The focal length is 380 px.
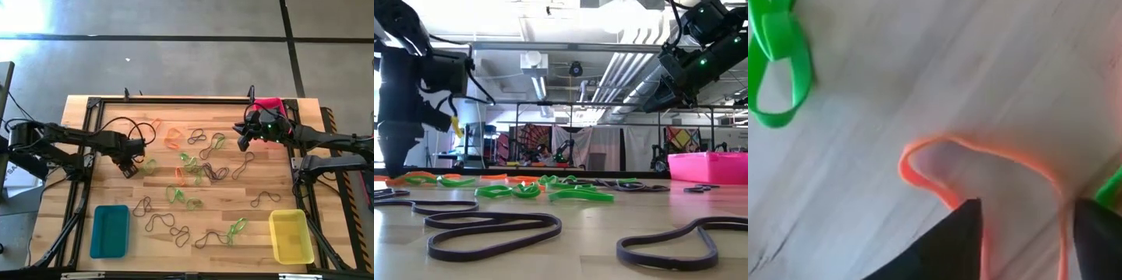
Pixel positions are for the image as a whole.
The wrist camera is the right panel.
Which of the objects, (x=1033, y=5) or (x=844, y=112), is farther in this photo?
(x=844, y=112)

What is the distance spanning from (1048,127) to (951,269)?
55 mm

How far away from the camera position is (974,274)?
88mm

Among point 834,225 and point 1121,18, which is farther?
point 834,225

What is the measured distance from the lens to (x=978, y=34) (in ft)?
0.339

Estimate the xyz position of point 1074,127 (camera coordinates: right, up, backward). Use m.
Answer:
(0.039, 0.004, -0.102)

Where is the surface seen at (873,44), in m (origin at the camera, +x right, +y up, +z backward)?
(-0.017, 0.027, -0.113)

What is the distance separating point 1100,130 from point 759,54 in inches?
3.94

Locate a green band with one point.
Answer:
(774, 45)

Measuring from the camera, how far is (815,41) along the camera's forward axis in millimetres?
118

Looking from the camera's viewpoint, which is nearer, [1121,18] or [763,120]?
[1121,18]

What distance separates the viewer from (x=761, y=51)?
4.70 inches

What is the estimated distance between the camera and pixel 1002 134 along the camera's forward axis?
109 millimetres

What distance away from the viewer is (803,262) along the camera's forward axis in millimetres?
143

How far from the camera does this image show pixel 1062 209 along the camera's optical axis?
4.27 inches

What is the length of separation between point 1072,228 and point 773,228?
0.103 meters

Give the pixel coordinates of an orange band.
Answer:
(1007,219)

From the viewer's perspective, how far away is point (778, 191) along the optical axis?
0.137 m

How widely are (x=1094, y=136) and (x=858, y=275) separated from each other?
0.308 feet
